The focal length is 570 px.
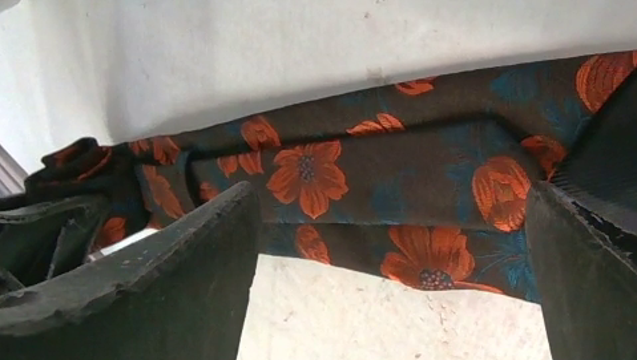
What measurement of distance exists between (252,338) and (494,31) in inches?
9.94

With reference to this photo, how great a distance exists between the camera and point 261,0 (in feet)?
0.730

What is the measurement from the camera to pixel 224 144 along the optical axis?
26.4 cm

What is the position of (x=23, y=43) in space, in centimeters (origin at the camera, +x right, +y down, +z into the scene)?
(-21.6, -10.2, 44.2)

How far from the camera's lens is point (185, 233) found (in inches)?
4.44

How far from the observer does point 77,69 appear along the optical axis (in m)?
0.384

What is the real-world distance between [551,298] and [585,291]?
24 mm

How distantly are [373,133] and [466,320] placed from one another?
0.077m

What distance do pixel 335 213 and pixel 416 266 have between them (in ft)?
0.126

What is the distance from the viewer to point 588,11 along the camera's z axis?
0.131 metres

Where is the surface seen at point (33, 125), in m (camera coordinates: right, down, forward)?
(-0.230, -0.046, 0.496)

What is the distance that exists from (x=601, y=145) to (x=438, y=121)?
0.051 metres

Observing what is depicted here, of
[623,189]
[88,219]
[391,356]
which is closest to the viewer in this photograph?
[623,189]

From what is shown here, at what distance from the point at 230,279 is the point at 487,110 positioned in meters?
0.083

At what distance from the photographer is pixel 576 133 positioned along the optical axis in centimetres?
13.8

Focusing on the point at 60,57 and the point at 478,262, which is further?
the point at 60,57

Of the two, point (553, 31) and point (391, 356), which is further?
point (391, 356)

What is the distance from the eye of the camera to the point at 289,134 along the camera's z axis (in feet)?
0.754

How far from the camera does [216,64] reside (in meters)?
0.264

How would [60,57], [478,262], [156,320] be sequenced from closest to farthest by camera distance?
[156,320]
[478,262]
[60,57]

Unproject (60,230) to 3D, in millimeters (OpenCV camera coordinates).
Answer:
(-129, 24, 311)

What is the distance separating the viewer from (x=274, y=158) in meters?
0.231

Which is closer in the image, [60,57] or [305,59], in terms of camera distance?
[305,59]
